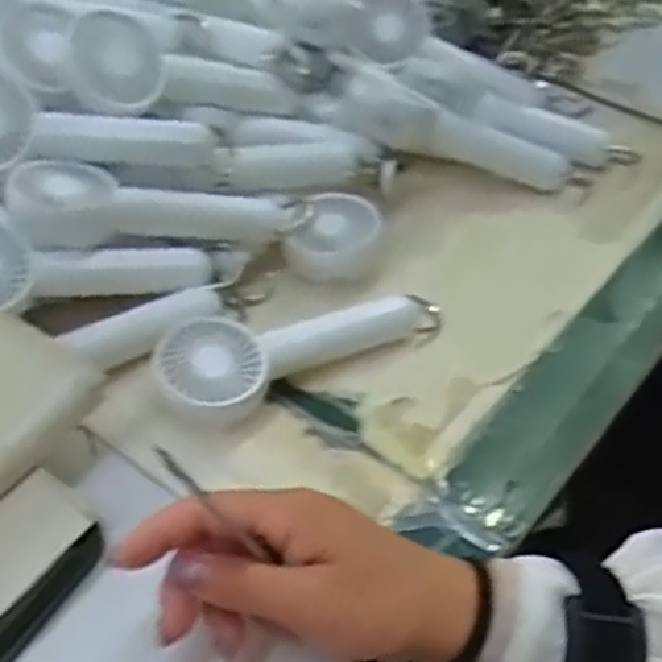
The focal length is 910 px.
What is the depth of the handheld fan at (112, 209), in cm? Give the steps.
Opposite edges: (3, 187), (304, 218)
Real size ≈ 17.0 cm
Apparent size = √((304 − 3)² + (218 − 187)²) = 303 px
Depth = focal length × real size ÷ apparent size = 910 × 17.0 ÷ 303 = 51.1 cm
